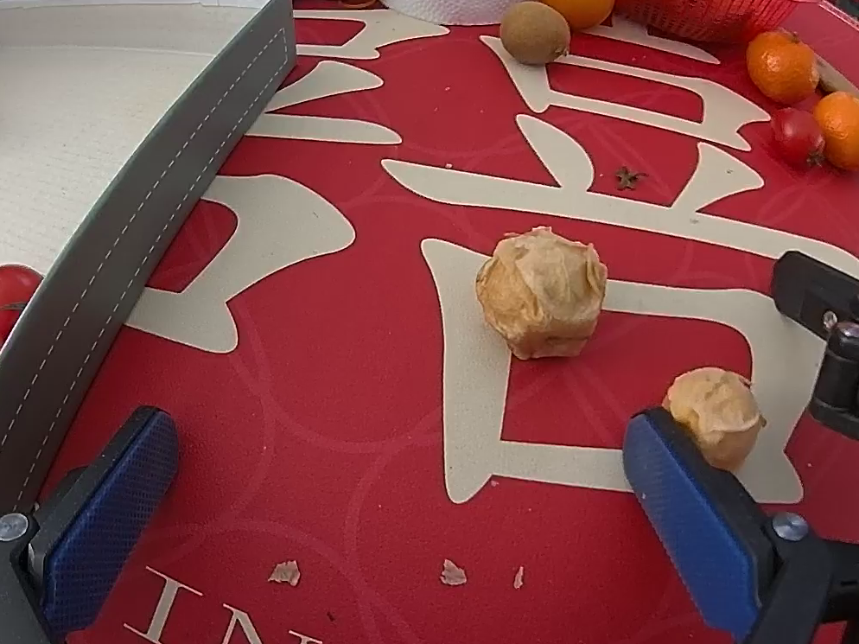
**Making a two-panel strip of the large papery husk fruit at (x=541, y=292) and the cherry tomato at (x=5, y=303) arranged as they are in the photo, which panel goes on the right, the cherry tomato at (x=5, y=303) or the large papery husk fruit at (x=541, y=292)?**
the large papery husk fruit

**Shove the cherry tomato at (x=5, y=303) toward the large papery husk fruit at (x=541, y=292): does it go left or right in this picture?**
right

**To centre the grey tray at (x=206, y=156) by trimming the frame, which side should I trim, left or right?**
right

